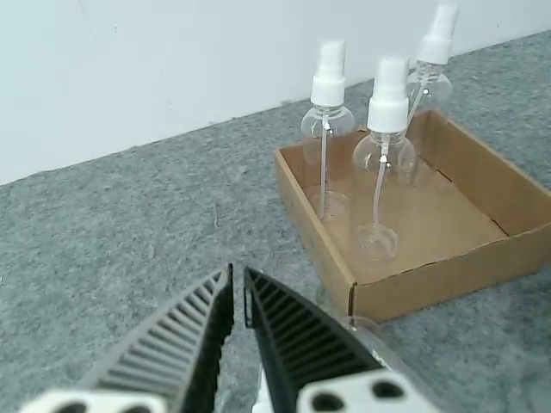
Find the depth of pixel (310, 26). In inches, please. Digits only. 20.3
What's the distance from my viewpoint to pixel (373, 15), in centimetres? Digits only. 53.2
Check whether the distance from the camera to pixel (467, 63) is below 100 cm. Yes.
